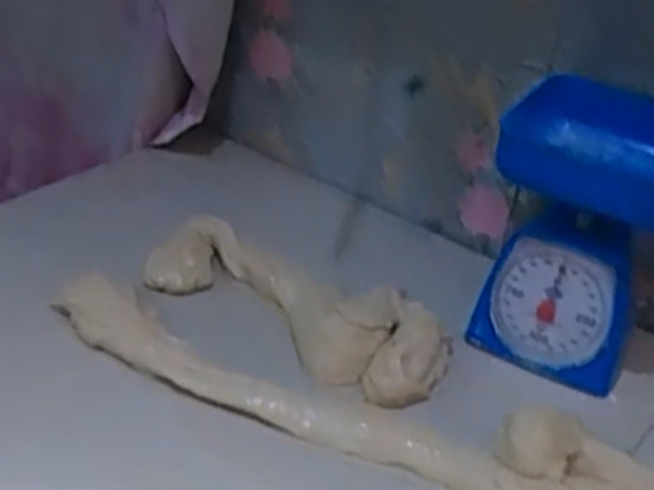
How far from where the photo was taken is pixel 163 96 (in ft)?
3.61

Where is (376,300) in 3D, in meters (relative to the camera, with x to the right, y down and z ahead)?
(0.042, 0.048, 0.796)

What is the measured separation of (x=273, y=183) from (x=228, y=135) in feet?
0.27

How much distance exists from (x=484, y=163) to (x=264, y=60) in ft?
0.84

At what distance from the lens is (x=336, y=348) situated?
738 millimetres

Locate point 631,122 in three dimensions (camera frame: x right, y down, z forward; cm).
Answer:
(24.9, -10.0, 77.5)

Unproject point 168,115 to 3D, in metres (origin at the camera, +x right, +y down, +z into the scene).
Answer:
(-0.194, -0.159, 1.125)

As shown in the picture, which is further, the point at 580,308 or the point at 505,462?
the point at 580,308

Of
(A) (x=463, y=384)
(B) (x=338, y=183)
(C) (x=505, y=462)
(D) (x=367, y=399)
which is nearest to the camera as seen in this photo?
(C) (x=505, y=462)

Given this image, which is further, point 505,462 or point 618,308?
point 618,308

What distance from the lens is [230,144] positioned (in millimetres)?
1059

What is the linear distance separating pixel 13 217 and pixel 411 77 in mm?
412

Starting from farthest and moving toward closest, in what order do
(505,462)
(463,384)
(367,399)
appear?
(463,384) → (367,399) → (505,462)

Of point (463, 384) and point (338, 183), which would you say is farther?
point (338, 183)

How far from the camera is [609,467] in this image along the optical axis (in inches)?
25.61

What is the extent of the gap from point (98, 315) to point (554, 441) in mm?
373

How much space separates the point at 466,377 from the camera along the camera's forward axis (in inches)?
31.19

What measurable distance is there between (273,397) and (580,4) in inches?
15.76

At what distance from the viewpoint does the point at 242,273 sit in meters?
0.85

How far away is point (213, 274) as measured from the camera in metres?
0.86

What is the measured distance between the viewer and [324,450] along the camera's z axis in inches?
26.48

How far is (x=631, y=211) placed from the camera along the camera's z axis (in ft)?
2.33

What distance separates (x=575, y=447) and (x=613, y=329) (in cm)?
12.2
